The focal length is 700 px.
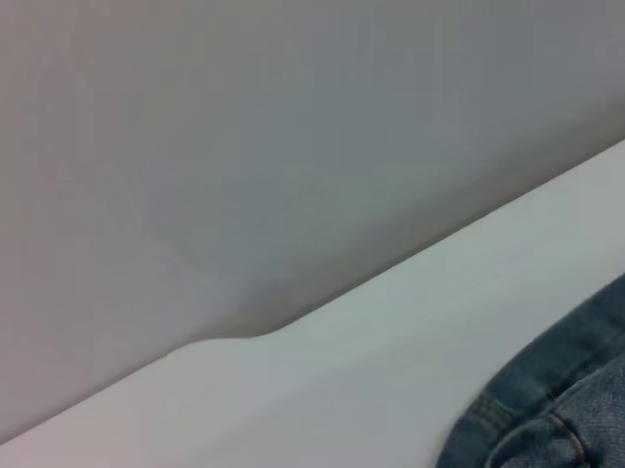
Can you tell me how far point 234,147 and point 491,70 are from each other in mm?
160

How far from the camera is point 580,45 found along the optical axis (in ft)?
1.408

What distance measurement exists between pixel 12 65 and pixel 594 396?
0.298m

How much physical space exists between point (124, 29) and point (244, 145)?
89 mm

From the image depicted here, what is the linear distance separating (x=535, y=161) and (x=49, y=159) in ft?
1.035

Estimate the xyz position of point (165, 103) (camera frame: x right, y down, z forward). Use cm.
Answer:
(-6.6, -5.9, 31.2)

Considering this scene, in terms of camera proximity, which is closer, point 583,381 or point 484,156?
point 583,381

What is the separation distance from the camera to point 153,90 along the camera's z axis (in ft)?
1.001

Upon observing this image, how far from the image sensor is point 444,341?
38.9 centimetres

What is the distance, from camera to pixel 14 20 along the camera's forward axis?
0.260 metres

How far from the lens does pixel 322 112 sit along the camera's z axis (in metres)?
0.359

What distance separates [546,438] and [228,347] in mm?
187

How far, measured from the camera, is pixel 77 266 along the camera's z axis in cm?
35.1

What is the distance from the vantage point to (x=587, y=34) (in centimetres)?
42.7

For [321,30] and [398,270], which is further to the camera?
[398,270]

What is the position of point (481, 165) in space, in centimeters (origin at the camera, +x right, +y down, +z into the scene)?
(10.9, -4.4, 45.2)

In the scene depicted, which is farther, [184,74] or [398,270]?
[398,270]

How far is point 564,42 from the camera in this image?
0.421 meters

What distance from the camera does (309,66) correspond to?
1.105ft

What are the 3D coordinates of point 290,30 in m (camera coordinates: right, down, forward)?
(-0.010, -0.093, 0.318)

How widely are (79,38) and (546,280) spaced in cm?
27.7
